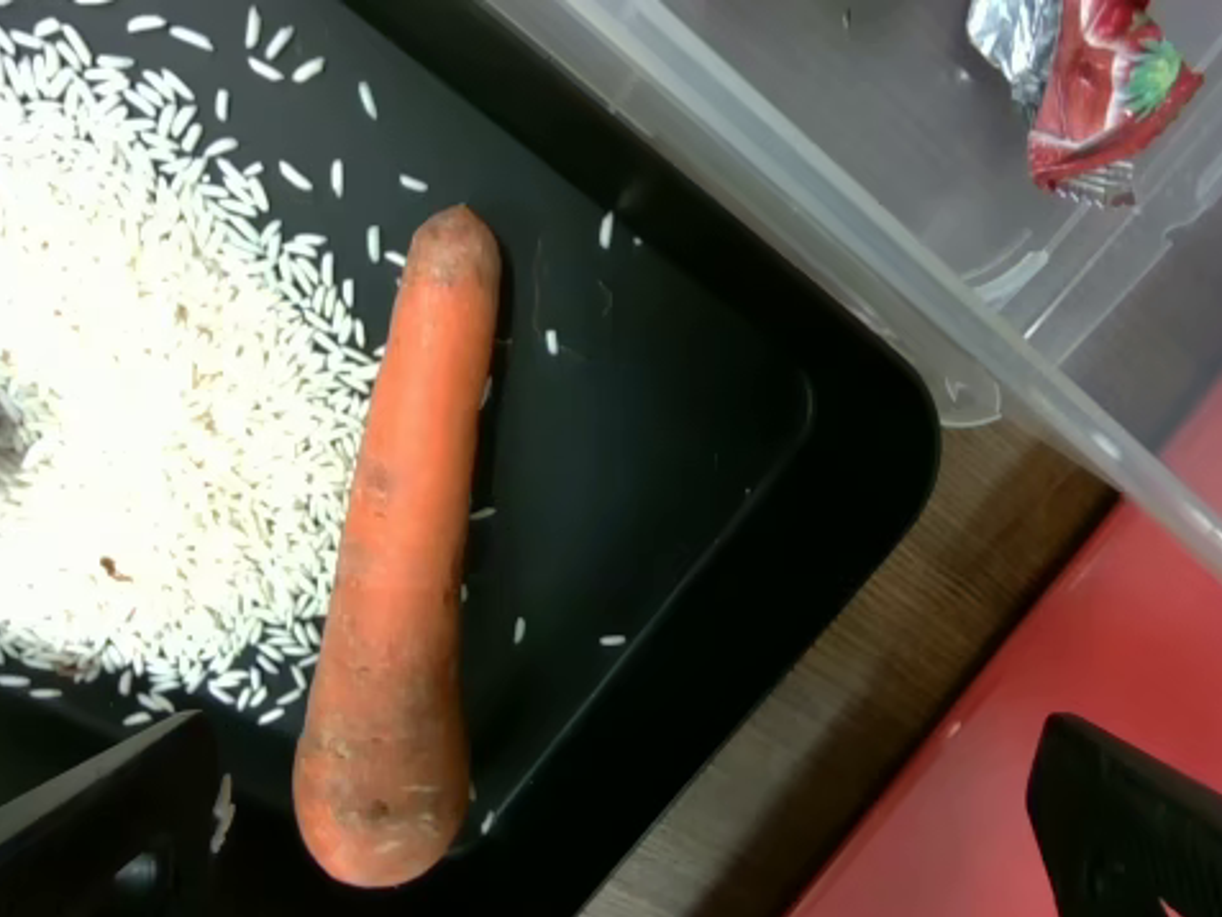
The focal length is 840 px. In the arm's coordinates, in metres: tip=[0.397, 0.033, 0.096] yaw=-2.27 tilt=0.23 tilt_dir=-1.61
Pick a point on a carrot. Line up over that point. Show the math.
Carrot: pixel (380, 779)
Spot straight below the gripper: (551, 470)
Offset right in the picture ≈ -0.039 m
Offset up in the picture ≈ -0.054 m
Picture right, in the arm's axes = (cos(yaw), sin(yaw)) = (cos(-2.27), sin(-2.27)) = (-0.644, -0.765)
Picture up, in the arm's axes = (-sin(yaw), cos(yaw)) = (0.765, -0.644)
Move = offset right * picture right + offset up * picture up = -0.039 * (-0.644, -0.765) + (-0.054) * (0.765, -0.644) = (-0.016, 0.065) m
New position = tip + move = (0.397, 0.033) + (-0.016, 0.065) = (0.381, 0.098) m
Length of the move = sqrt((-0.016)^2 + 0.065^2) = 0.067 m
Lined up before the move (within 0.02 m)? 0.067 >= 0.02, so no
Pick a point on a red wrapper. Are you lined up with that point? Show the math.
Red wrapper: pixel (1125, 80)
Spot straight below the gripper: (551, 470)
Offset right in the picture ≈ 0.109 m
Offset up in the picture ≈ 0.084 m
Picture right, in the arm's axes = (cos(yaw), sin(yaw)) = (cos(-2.27), sin(-2.27)) = (-0.644, -0.765)
Picture up, in the arm's axes = (-sin(yaw), cos(yaw)) = (0.765, -0.644)
Move = offset right * picture right + offset up * picture up = 0.109 * (-0.644, -0.765) + 0.084 * (0.765, -0.644) = (-0.006, -0.137) m
New position = tip + move = (0.397, 0.033) + (-0.006, -0.137) = (0.391, -0.104) m
Length of the move = sqrt((-0.006)^2 + (-0.137)^2) = 0.137 m
Lined up (within 0.02 m)? 0.137 >= 0.02, so no
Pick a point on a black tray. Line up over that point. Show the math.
Black tray: pixel (710, 449)
Spot straight below the gripper: (551, 470)
Offset right in the picture ≈ 0.038 m
Offset up in the picture ≈ 0.003 m
Picture right, in the arm's axes = (cos(yaw), sin(yaw)) = (cos(-2.27), sin(-2.27)) = (-0.644, -0.765)
Picture up, in the arm's axes = (-sin(yaw), cos(yaw)) = (0.765, -0.644)
Move = offset right * picture right + offset up * picture up = 0.038 * (-0.644, -0.765) + 0.003 * (0.765, -0.644) = (-0.022, -0.031) m
New position = tip + move = (0.397, 0.033) + (-0.022, -0.031) = (0.375, 0.002) m
Length of the move = sqrt((-0.022)^2 + (-0.031)^2) = 0.038 m
Lined up before the move (within 0.02 m)? 0.038 >= 0.02, so no
